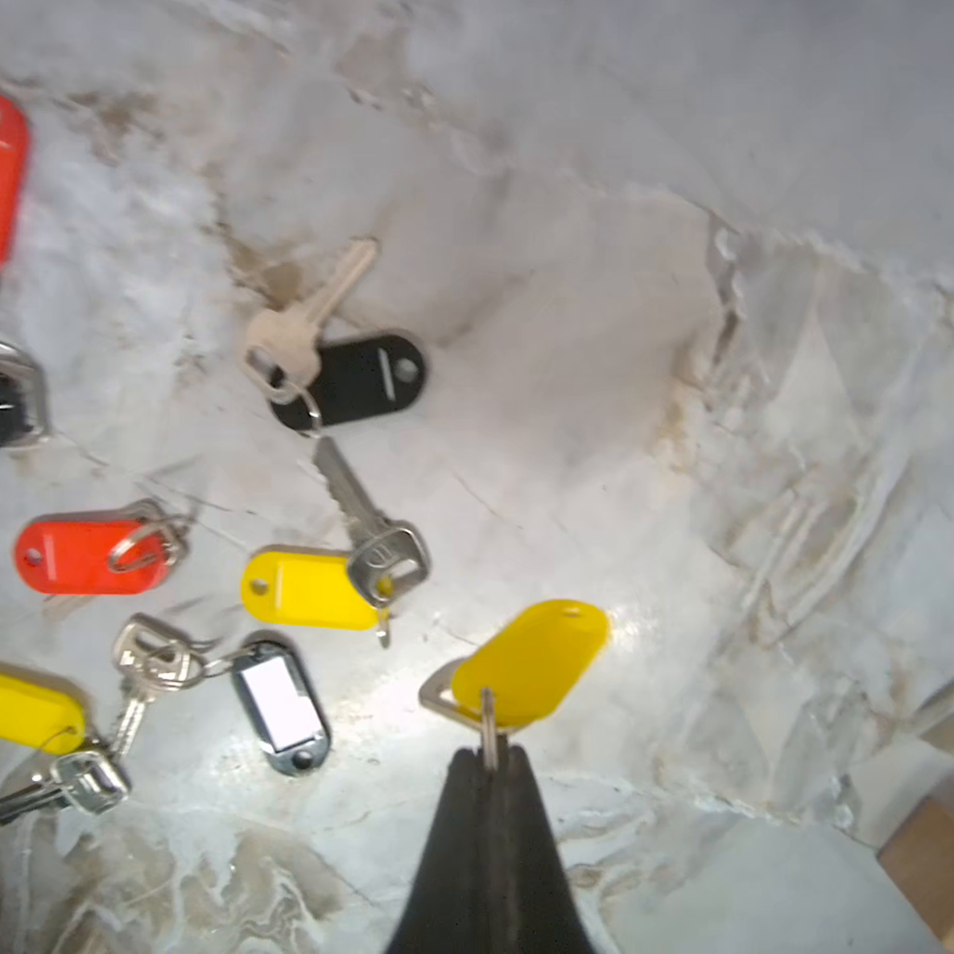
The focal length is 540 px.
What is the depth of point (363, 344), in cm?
16.2
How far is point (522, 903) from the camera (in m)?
0.062
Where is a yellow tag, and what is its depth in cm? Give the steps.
Position in the image: (296, 589)
Edge pixels: (241, 584), (359, 592)
Size in pixels = sqrt((359 - 241)**2 + (592 - 584)**2) = 118 px
True size ~ 3.8 cm
Depth = focal length * true size / size in pixels = 540 * 3.8 / 118 = 17.4 cm
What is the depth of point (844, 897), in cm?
20.0
